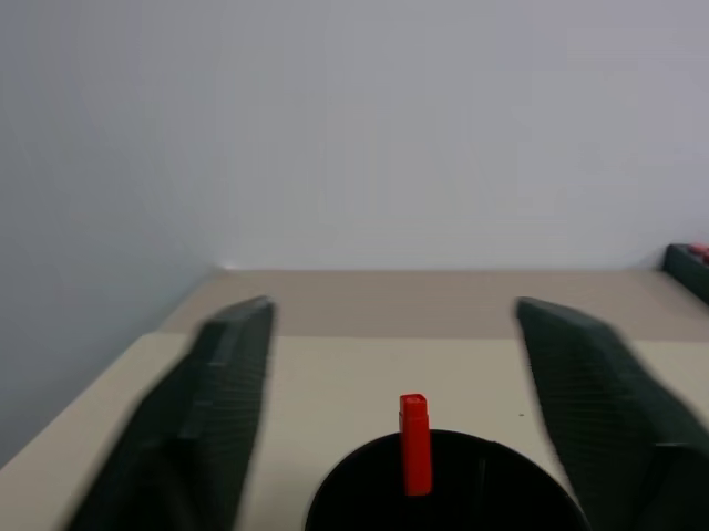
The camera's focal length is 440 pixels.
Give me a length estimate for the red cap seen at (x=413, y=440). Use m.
0.037

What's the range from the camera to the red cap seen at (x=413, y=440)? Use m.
0.148

